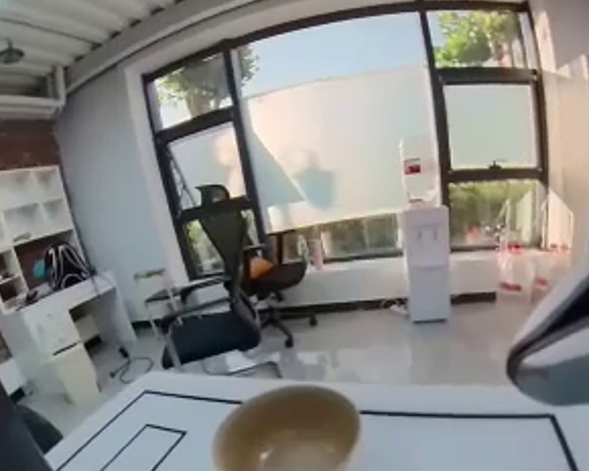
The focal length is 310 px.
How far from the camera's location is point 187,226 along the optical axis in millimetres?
3419

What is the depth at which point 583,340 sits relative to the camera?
0.247 ft

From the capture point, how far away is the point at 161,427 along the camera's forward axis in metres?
0.301

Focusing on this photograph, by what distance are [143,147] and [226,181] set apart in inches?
34.60

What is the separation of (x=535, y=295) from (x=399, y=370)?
4.430ft

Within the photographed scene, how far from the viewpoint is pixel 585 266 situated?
0.108m

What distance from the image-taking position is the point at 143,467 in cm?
23.8

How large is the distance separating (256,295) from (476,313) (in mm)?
1730

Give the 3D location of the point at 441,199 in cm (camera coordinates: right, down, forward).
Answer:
(125.5, -35.7, 256.5)

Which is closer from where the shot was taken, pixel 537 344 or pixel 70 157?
pixel 537 344

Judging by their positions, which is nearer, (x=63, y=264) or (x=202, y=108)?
(x=63, y=264)

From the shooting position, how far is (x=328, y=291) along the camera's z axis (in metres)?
2.670

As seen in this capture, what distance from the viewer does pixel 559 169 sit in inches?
79.77

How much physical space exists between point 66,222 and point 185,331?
2339 mm

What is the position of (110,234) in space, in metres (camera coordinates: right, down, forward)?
(-1.918, -0.093, 3.117)

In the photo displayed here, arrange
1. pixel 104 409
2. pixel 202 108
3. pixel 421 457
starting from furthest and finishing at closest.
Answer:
pixel 202 108 → pixel 104 409 → pixel 421 457

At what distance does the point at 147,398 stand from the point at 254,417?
22.5 cm

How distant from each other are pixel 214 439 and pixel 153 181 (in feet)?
10.559

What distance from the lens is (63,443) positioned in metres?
0.287

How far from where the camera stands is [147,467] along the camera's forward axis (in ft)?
0.776

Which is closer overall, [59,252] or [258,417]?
[258,417]

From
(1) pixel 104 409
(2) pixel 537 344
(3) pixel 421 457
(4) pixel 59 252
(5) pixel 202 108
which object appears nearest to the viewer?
(2) pixel 537 344

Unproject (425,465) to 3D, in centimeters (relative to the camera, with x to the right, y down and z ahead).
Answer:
(10.5, 18.2, 18.6)
